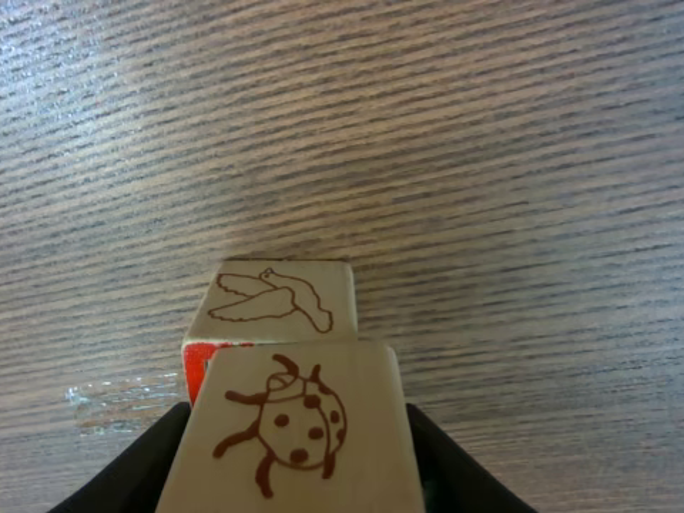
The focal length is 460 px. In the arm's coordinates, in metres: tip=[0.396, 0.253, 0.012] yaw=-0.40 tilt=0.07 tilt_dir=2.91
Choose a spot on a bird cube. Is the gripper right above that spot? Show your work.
Bird cube: at (277, 301)
Spot straight below the gripper: (302, 358)
Error right in the image ≈ -0.004 m
Error up in the image ≈ 0.025 m
Image right, in the arm's axes = (cos(yaw), sin(yaw)) = (cos(-0.40), sin(-0.40)) = (0.921, -0.389)
Image up, in the arm's axes = (-sin(yaw), cos(yaw)) = (0.389, 0.921)
Move = error right × image right + error up × image up = -0.004 × (0.921, -0.389) + 0.025 × (0.389, 0.921) = (0.006, 0.025) m
Goal = tip + move = (0.396, 0.253) + (0.006, 0.025) = (0.402, 0.278) m
Distance to move = √(0.006² + 0.025²) = 0.026 m
Lined up (within 0.02 m)? 0.026 ≥ 0.02, so no
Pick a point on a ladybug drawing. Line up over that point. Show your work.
Ladybug drawing: at (298, 428)
Spot straight below the gripper: (302, 358)
Error right in the image ≈ 0.001 m
Error up in the image ≈ 0.022 m, after correcting for the viewing angle (in raw pixels, the point is below the landing spot)
Image right, in the arm's axes = (cos(yaw), sin(yaw)) = (cos(-0.40), sin(-0.40)) = (0.921, -0.389)
Image up, in the arm's axes = (-sin(yaw), cos(yaw)) = (0.389, 0.921)
Move = error right × image right + error up × image up = 0.001 × (0.921, -0.389) + 0.022 × (0.389, 0.921) = (0.009, 0.020) m
Goal = tip + move = (0.396, 0.253) + (0.009, 0.020) = (0.405, 0.273) m
Distance to move = √(0.009² + 0.020²) = 0.022 m
Already lined up (within 0.02 m)? 0.022 ≥ 0.02, so no
